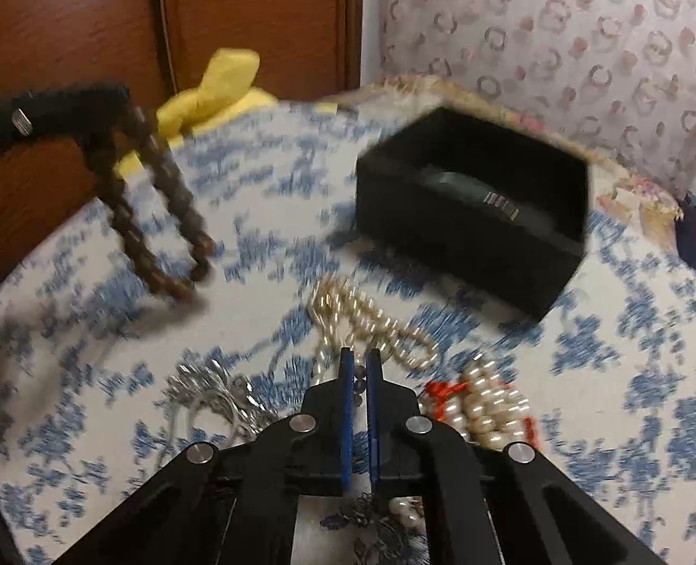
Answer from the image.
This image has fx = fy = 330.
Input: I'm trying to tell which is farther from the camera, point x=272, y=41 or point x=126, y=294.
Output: point x=272, y=41
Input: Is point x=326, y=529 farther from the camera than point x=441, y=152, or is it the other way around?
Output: point x=441, y=152
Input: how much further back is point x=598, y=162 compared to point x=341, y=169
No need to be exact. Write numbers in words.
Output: sixty-four centimetres
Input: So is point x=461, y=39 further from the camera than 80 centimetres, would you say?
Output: yes
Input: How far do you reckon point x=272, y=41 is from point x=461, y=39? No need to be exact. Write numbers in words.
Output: one hundred thirty-four centimetres
